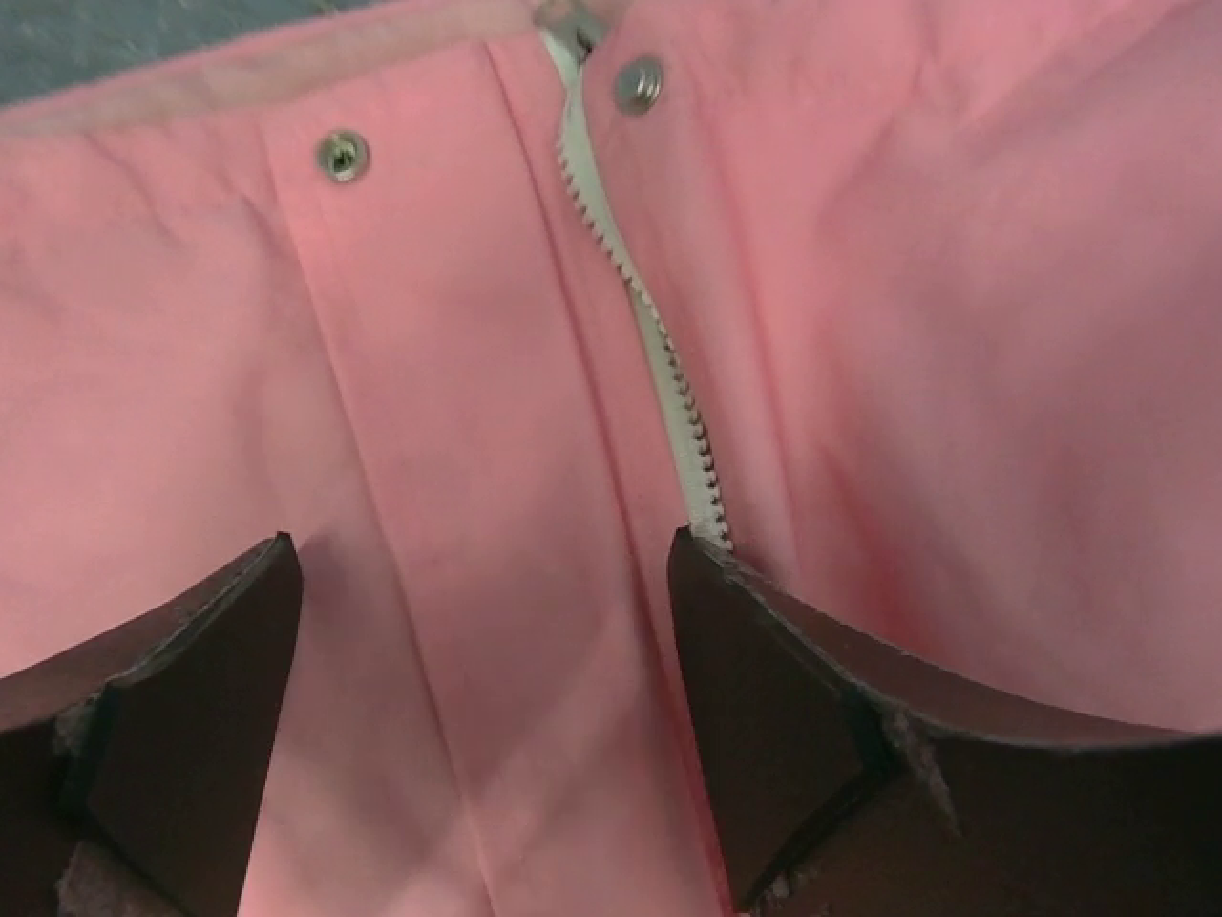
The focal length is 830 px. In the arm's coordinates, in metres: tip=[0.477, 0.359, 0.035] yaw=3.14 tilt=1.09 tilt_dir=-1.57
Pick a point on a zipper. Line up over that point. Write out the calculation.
Zipper: pixel (684, 421)
Going straight down, the gripper lands at: (483, 556)
Offset right in the picture ≈ 0.037 m
Offset up in the picture ≈ 0.025 m
Picture right, in the arm's axes = (cos(yaw), sin(yaw)) = (cos(3.14), sin(3.14)) = (-1.000, 0.002)
Picture up, in the arm's axes = (-sin(yaw), cos(yaw)) = (-0.002, -1.000)
Move = offset right × picture right + offset up × picture up = 0.037 × (-1.000, 0.002) + 0.025 × (-0.002, -1.000) = (-0.037, -0.025) m
Target = tip + move = (0.477, 0.359) + (-0.037, -0.025) = (0.440, 0.334) m
Length of the move = √((-0.037)² + (-0.025)²) = 0.045 m
Lined up before the move (within 0.02 m)? 0.045 ≥ 0.02, so no
